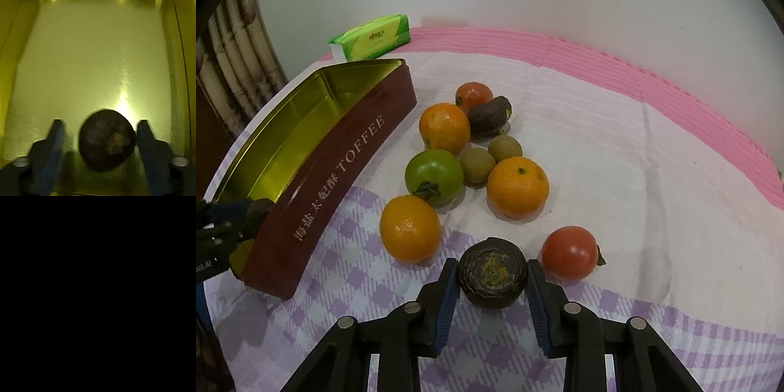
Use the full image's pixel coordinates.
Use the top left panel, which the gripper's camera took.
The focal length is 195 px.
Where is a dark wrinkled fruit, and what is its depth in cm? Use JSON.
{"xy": [107, 139], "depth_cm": 10.9}
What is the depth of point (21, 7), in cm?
19.5
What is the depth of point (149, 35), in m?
0.185
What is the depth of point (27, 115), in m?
0.149
